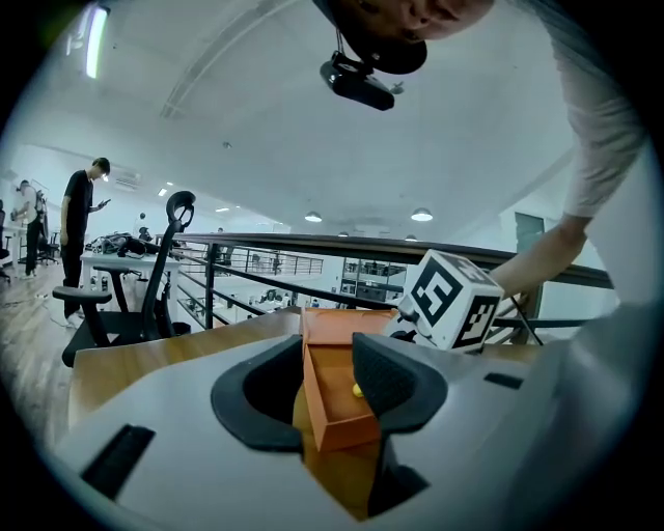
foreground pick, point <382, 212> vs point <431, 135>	Point <431, 135>.
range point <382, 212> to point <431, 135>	11.7 feet.
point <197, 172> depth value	8.2 feet.
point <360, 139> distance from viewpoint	8.2 feet.
